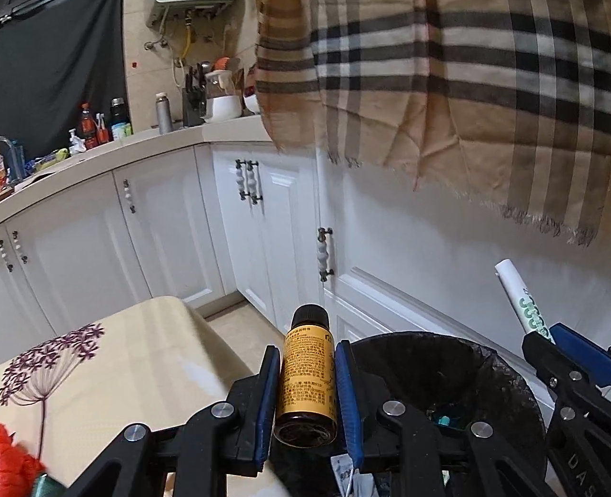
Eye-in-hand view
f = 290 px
What's the depth to the surface at 519,187? In centimetres, please. No need to be exact. Tell me briefly.
Roughly 23 cm.

If I drew a straight line from the plaid cloth at pixel 469,80 to the floral cloth at pixel 122,361, how long would it be? In centimetres, please. No need to be exact. Tell me briefly.
Best guess: 43 cm.

How far away does the black-lined trash bin at pixel 436,367 sit from the point where this was shot? In centimetres, please. No need to be exact. Tell me briefly.
32 cm.

Depth difference? the surface at 403,45 vs. the yellow label at pixel 305,385. In centimetres, please. No need to be exact. Tell me briefly.
The gap is 16 cm.

Camera-to-plaid cloth at pixel 469,80 range? In centimetres, please. No need to be exact. Tell me briefly.
About 22 cm from the camera.

How far is the floral cloth at pixel 122,361 from me, looking through this camera? In centimetres, please. No need to be exact. Tell me briefly.
Somewhere near 22 cm.

